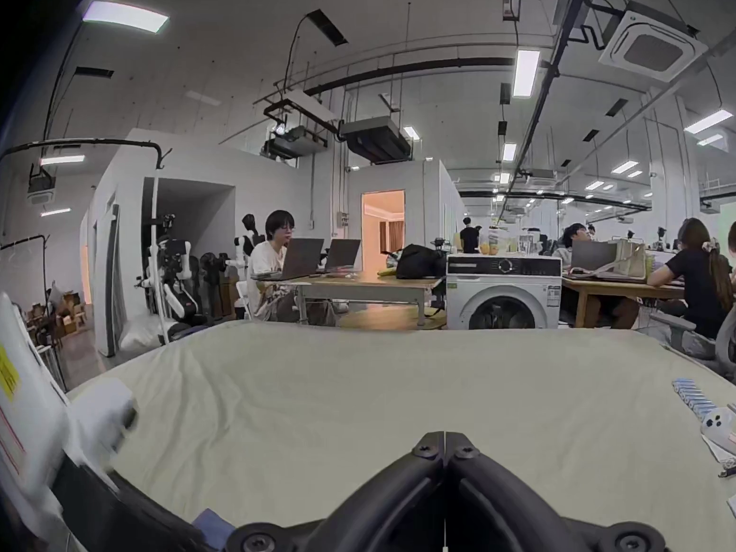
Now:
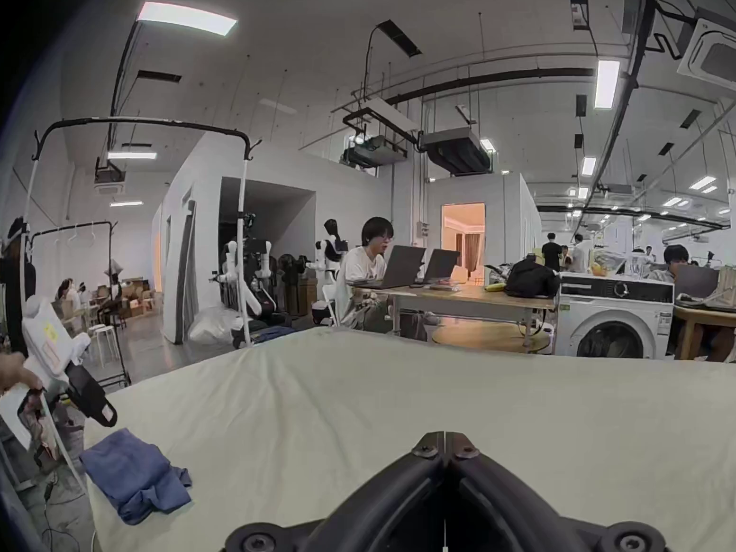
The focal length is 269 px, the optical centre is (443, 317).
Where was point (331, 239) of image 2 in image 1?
[249, 234]
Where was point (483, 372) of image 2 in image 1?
[356, 347]
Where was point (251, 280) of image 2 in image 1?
[173, 282]
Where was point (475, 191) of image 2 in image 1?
[395, 179]
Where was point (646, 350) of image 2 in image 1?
[537, 321]
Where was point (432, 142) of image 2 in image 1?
[351, 132]
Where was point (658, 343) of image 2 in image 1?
[548, 314]
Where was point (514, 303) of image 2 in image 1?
[400, 285]
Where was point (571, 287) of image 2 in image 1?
[457, 266]
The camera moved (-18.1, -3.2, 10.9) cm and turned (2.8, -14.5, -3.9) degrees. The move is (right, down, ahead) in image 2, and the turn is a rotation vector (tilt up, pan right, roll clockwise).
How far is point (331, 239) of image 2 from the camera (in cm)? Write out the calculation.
Match in image 1: (249, 234)
Lens distortion: too large to triangulate
Estimated depth ≈ 350.8 cm
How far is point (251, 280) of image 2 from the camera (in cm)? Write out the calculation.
Match in image 1: (173, 282)
Lens distortion: too large to triangulate
Estimated depth ≈ 245.6 cm
